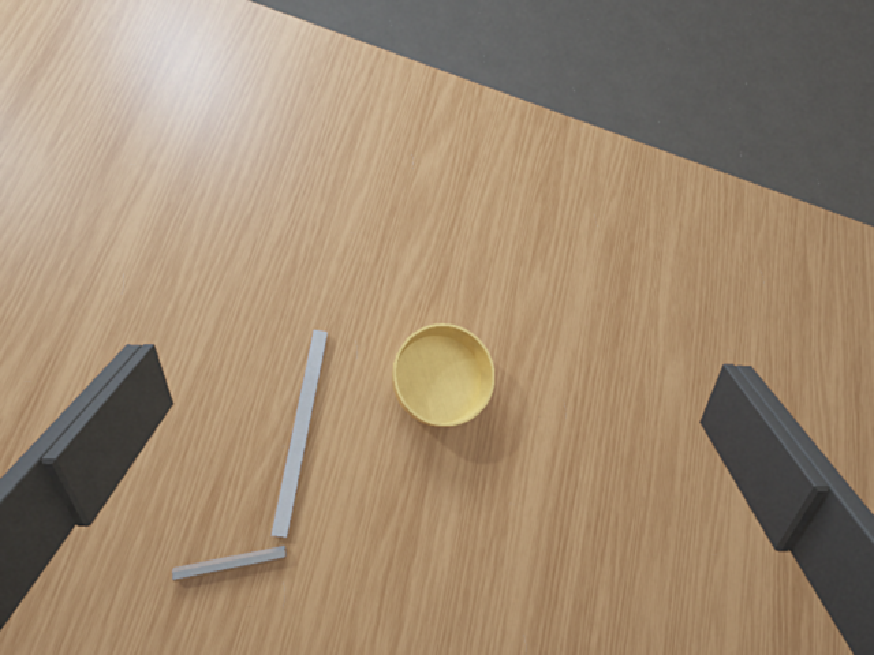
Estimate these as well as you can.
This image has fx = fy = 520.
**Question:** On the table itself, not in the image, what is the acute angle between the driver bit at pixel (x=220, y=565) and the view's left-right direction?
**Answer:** ~9°

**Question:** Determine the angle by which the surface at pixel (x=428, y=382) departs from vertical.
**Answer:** ~90°

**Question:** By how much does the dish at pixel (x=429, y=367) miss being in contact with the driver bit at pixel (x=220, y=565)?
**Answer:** ~11.6cm

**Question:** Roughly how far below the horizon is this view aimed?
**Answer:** ~72°

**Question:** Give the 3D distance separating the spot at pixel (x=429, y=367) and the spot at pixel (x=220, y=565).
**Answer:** ~18.5cm

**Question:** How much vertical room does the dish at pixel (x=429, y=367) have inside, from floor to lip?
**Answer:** ~2.3cm

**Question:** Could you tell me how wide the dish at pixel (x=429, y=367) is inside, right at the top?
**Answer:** ~6.8cm

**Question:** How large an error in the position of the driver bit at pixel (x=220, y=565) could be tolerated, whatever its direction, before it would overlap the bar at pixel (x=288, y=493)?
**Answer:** ~0.6cm

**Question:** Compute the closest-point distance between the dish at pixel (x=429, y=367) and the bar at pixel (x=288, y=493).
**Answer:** ~5.0cm

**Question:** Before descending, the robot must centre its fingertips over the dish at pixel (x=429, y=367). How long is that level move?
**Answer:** ~7.2cm

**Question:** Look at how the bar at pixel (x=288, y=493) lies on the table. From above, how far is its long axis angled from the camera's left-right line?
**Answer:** ~82°

